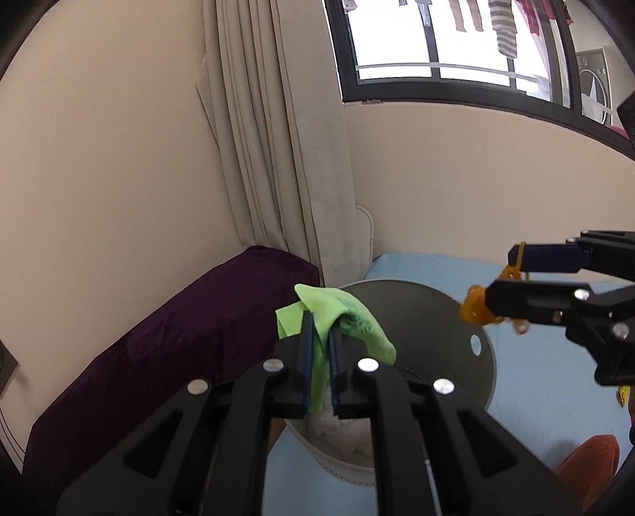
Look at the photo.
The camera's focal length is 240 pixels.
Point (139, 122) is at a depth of 17.7 in.
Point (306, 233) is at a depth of 27.8 in.
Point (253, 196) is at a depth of 27.9 in.
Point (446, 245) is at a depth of 28.5 in.
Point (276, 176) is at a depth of 25.1 in.
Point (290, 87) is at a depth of 18.0 in.
